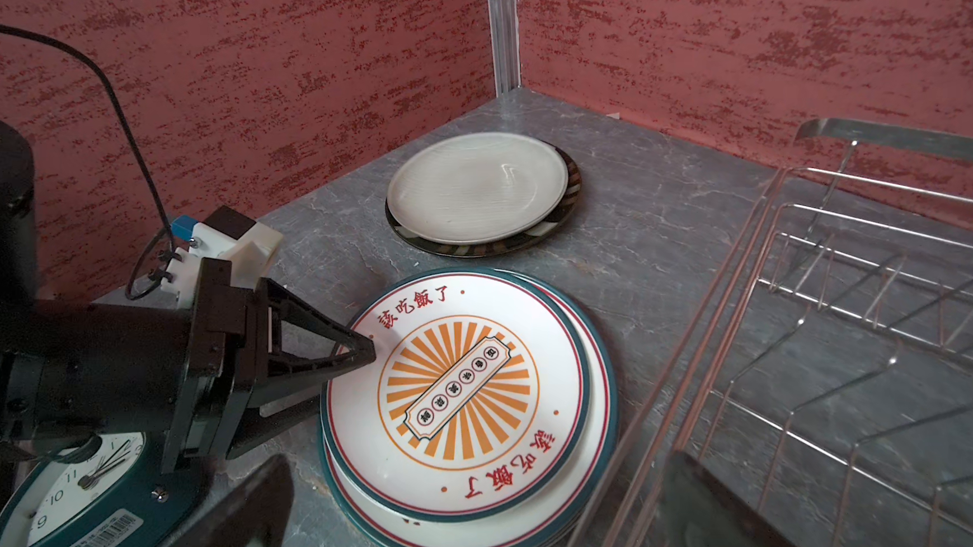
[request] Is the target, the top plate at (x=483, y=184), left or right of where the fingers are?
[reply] right
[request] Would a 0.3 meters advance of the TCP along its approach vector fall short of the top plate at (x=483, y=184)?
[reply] yep
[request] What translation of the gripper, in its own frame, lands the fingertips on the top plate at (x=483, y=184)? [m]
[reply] right 0.020 meters; down 0.037 meters; forward 0.381 meters
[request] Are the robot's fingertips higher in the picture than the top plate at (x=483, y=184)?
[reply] nope
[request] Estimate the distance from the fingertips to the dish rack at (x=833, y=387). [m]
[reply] 0.294 meters
